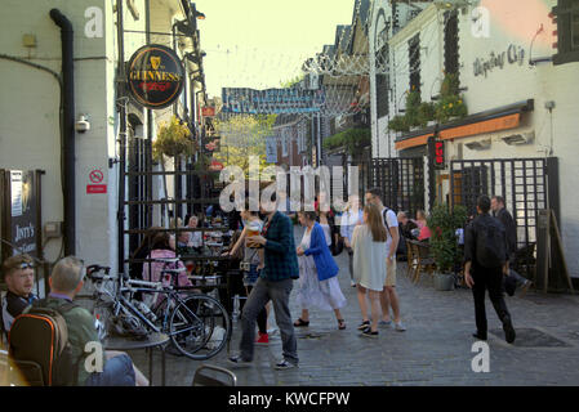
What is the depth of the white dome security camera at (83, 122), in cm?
870.3
